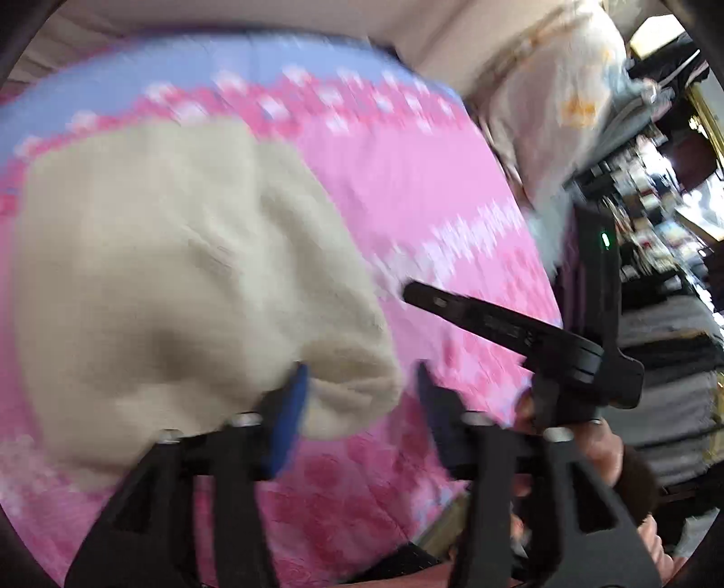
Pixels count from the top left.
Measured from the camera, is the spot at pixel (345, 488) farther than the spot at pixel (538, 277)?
nope

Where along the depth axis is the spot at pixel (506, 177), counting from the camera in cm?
59.1cm

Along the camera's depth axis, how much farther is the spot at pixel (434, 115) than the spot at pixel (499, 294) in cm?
7.2cm

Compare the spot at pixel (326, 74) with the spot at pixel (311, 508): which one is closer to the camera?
the spot at pixel (311, 508)

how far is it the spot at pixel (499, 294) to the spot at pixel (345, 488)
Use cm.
33.9cm

